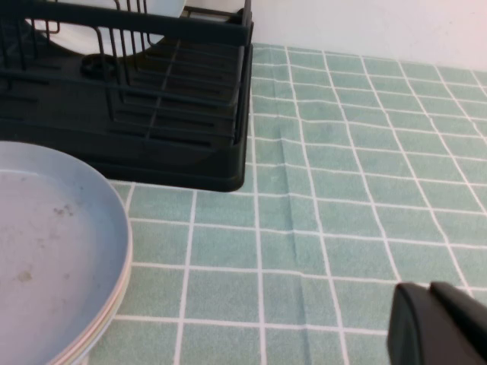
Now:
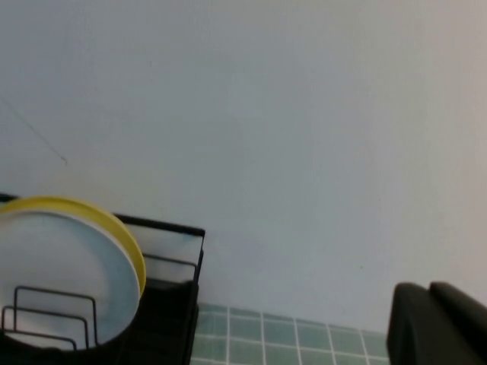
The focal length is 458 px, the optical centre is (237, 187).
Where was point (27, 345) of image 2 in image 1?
[74, 51]
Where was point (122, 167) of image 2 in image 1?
out of view
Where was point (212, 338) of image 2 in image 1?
[272, 66]
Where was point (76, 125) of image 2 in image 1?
out of view
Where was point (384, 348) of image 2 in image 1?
[463, 76]
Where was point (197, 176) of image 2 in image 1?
out of view
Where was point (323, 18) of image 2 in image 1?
out of view
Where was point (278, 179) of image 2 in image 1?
out of view
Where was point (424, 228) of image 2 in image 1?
out of view
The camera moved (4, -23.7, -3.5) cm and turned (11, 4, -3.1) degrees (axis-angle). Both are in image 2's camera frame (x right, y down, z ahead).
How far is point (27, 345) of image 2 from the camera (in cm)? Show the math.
In image 1: (74, 51)
Lens distortion: small
With the camera's turn undone = (74, 51) rotated by (-11, -4, 3.1) degrees = (49, 131)
Shift in y = 131 − 345 = -214 px
Pixels from centre = 131 − 187 = -56 px
Depth = (focal length × move down − pixels from centre × move ahead) / shift = (458 × (-23.7) − (-56) × (-3.5)) / (-214) = (-10854.6 − 196) / (-214) = -11050.6 / (-214) = 51.6 cm
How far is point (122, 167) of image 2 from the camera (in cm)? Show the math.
In image 1: out of view, so can't triangulate
Depth by eye ≈ 54.3 cm
